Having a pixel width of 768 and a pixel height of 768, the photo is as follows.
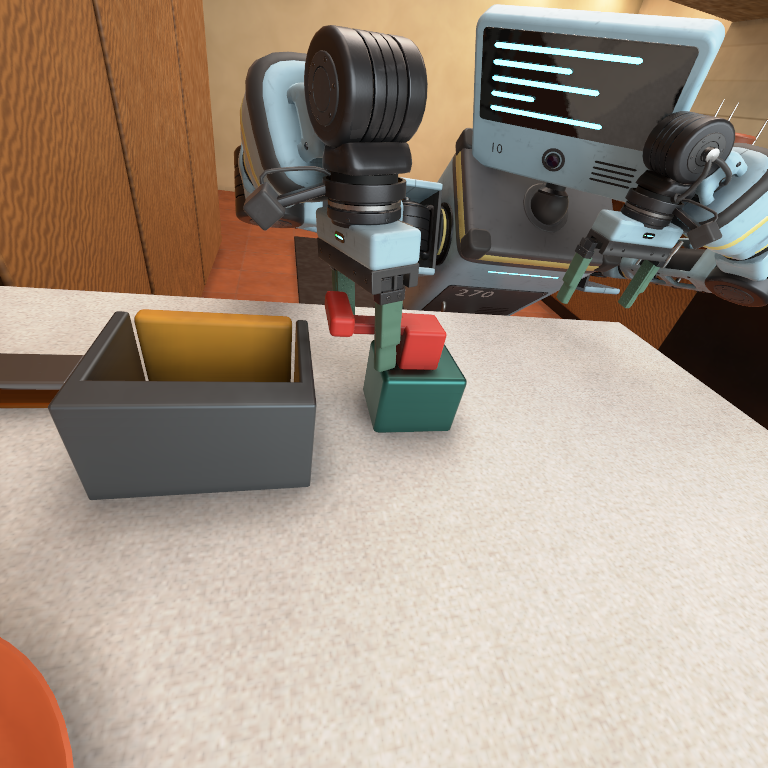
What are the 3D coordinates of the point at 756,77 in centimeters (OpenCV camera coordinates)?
(248.1, -204.1, 258.5)

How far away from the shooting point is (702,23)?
448 millimetres

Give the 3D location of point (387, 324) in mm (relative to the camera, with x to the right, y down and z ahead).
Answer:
(3, -53, 347)

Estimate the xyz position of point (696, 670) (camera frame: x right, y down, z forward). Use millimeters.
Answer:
(220, 202, 273)

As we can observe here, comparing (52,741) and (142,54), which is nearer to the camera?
(52,741)

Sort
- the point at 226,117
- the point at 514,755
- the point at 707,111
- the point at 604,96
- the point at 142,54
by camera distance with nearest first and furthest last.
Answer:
the point at 514,755 → the point at 604,96 → the point at 142,54 → the point at 707,111 → the point at 226,117

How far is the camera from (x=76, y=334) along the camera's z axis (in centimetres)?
46.4

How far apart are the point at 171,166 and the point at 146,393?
1575 millimetres

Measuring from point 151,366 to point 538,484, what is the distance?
405 millimetres

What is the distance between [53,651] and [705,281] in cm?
93.8

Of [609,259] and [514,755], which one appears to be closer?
[514,755]

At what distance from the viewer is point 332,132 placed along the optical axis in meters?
0.280

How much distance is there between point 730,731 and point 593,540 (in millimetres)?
133

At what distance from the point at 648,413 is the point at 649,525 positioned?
0.704ft

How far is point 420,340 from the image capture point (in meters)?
0.374

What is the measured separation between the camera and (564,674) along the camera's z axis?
25.7 centimetres

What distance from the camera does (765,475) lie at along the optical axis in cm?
46.4

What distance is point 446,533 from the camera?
0.329 meters

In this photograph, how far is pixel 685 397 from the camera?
22.99 inches

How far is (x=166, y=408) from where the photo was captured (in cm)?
26.4

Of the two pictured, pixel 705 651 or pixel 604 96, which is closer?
pixel 705 651

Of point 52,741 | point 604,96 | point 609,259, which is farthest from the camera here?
point 609,259

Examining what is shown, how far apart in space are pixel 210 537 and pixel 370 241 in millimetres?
255
